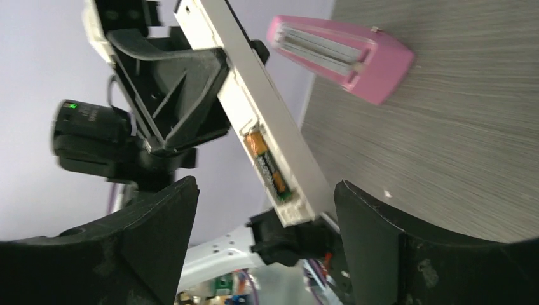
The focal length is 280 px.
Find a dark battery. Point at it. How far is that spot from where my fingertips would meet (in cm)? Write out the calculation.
Where the fingertips would meet: at (265, 184), depth ≈ 14.9 cm
Dark battery: at (255, 143), depth ≈ 15.5 cm
Ahead = object depth - fingertip depth = 15.5 - 14.9 = 0.6 cm
Right of the fingertips ≈ -0.6 cm
Down from the fingertips ≈ -2.3 cm
Distance = √(ahead² + right² + down²) = √(0.6² + (-0.6)² + (-2.3)²) = 2.5 cm
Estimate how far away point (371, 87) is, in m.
0.42
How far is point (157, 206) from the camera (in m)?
0.10
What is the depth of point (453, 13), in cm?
34.6
